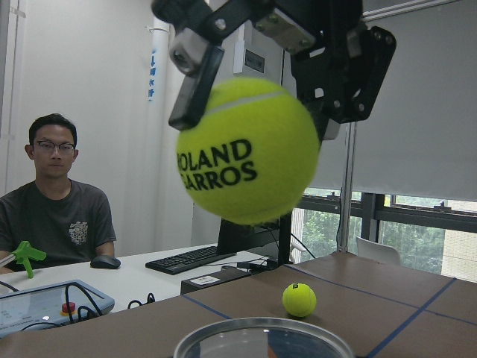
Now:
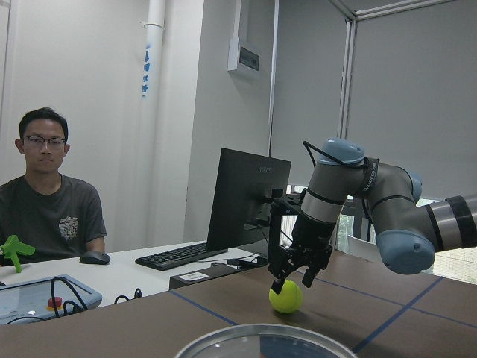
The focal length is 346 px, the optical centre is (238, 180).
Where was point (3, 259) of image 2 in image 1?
[15, 265]
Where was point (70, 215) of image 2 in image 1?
[80, 220]
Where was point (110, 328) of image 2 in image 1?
[125, 333]
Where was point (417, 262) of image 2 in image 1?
moved
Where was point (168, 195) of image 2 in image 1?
[176, 199]
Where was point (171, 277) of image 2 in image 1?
[183, 281]
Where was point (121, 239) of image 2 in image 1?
[130, 242]
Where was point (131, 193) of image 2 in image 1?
[139, 197]
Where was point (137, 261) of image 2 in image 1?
[147, 265]
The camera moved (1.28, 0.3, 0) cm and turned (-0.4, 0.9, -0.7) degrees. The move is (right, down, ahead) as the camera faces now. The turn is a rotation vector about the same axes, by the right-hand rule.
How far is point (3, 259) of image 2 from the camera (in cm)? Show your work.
In image 1: (15, 265)
Lens distortion: small
Corrected for the turn = (15, 265) rotated by (0.4, -0.9, 0.7) degrees = (7, 261)
Parallax in x = 7 - 3 = 4 px, too small to triangulate
Depth by eye: about 118.0 cm
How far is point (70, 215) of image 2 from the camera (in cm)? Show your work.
In image 1: (80, 220)
Lens distortion: small
Corrected for the turn = (80, 220) rotated by (0.4, -0.9, 0.7) degrees = (73, 216)
Parallax in x = 73 - 70 = 3 px, too small to triangulate
Depth by eye: about 148.8 cm
